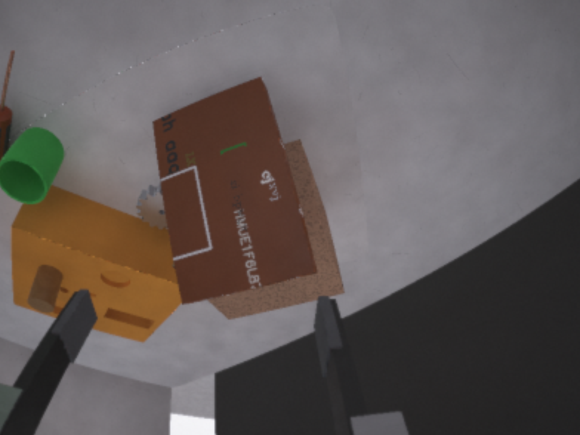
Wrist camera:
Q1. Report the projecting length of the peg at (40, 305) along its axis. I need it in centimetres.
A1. about 3.6 centimeters

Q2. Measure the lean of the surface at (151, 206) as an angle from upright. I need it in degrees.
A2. about 90°

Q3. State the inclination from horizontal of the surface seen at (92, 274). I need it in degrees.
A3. about 1°

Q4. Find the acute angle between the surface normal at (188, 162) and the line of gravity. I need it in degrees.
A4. about 60°

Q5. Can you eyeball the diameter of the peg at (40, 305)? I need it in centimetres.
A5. about 2.7 centimeters

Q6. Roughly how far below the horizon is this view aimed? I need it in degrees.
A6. about 42°

